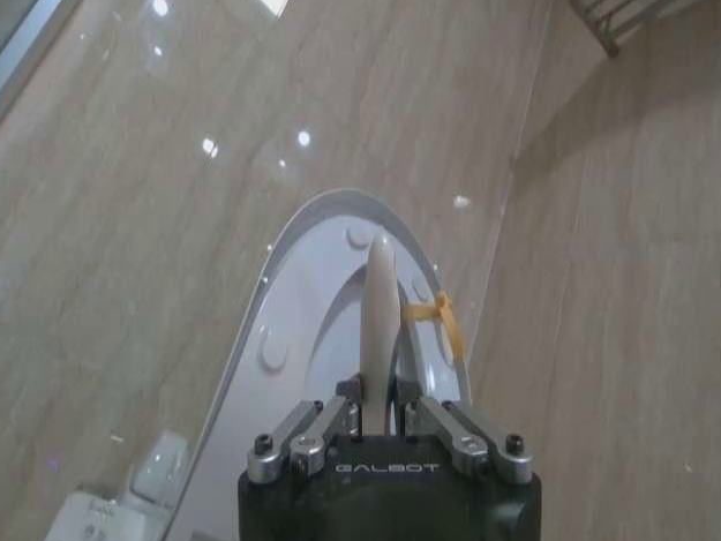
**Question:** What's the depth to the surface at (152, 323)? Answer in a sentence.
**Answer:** In camera coordinates, the surface at (152, 323) has a depth of 67.3 cm.

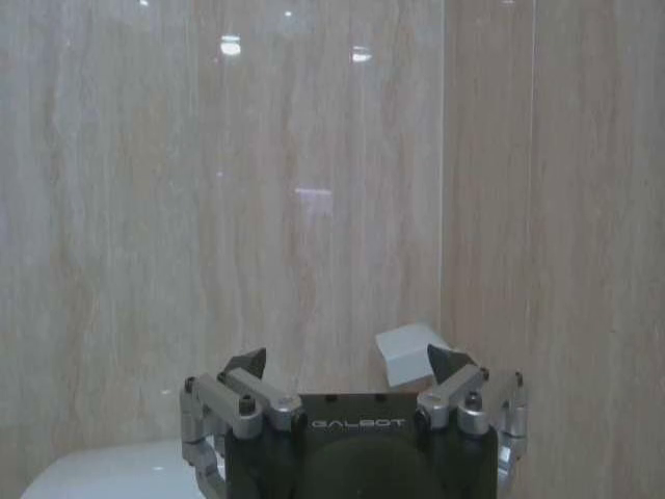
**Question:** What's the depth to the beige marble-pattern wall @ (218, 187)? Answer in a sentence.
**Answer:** In camera coordinates, the beige marble-pattern wall @ (218, 187) has a depth of 60.7 cm.

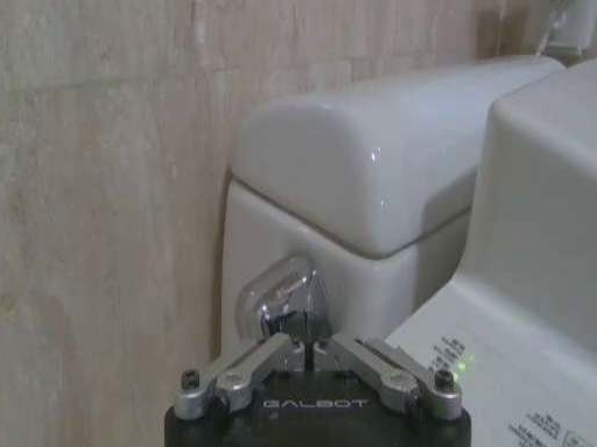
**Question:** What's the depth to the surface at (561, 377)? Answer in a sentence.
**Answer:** In camera coordinates, the surface at (561, 377) has a depth of 18.3 cm.

